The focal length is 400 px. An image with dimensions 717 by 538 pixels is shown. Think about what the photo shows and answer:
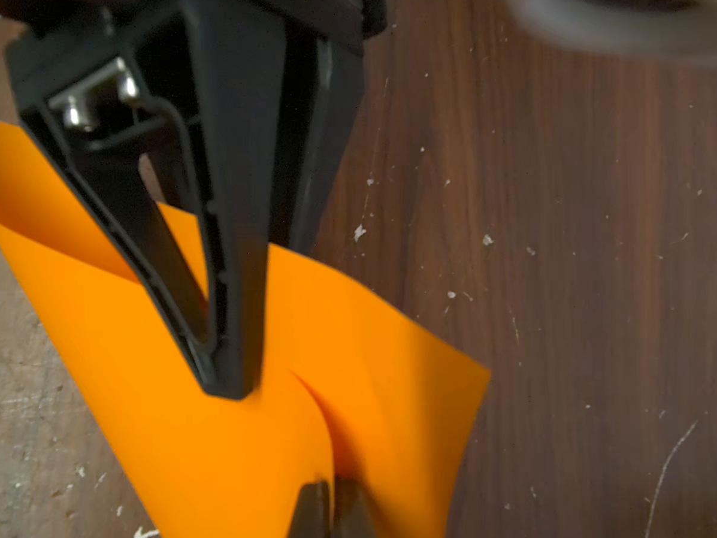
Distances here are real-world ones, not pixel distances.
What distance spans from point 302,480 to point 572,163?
0.231m

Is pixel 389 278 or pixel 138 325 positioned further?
pixel 389 278

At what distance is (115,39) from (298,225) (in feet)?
0.169

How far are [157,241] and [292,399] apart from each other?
53 mm

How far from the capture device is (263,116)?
0.084 meters

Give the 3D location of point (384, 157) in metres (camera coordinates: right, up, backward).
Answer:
(0.013, 0.055, -0.217)

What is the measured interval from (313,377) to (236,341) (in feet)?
0.066

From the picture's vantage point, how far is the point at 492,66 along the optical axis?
249 mm

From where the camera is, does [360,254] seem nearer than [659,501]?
Yes

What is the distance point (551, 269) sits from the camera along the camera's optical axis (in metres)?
0.233

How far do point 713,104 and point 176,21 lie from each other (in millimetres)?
349

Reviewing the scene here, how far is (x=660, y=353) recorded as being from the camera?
0.795 feet

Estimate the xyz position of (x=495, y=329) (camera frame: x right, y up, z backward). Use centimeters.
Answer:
(6.8, -2.9, -21.6)

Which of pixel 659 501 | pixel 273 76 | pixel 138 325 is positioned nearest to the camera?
pixel 273 76

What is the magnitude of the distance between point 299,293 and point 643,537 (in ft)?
0.757

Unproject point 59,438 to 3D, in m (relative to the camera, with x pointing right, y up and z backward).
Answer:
(-0.122, -0.065, -0.149)

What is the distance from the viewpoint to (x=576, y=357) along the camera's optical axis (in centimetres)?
22.6

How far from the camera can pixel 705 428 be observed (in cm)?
24.0

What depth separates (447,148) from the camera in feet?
0.752

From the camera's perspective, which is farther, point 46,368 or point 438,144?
point 438,144

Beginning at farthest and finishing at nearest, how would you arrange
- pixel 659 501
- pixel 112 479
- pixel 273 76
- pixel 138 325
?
1. pixel 659 501
2. pixel 112 479
3. pixel 138 325
4. pixel 273 76

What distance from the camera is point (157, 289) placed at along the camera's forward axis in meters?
0.102

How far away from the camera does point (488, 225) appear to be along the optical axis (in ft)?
0.745
